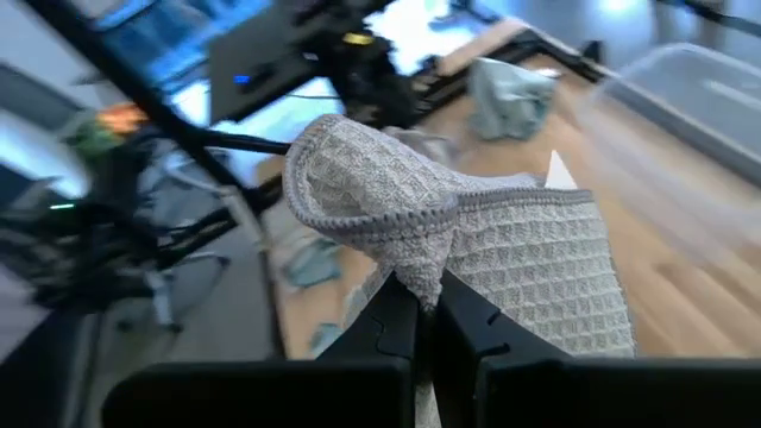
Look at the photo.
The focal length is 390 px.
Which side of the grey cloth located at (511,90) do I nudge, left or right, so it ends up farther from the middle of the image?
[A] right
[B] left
B
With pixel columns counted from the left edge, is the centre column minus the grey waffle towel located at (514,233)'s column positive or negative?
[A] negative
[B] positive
A
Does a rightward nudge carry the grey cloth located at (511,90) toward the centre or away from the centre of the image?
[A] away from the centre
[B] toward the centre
A
